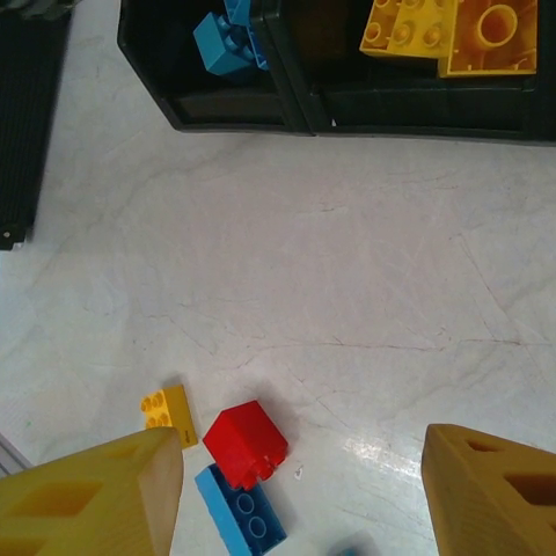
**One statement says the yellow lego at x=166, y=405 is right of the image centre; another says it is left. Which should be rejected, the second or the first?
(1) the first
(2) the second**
(1) the first

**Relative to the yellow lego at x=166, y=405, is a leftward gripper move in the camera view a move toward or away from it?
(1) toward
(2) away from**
(1) toward

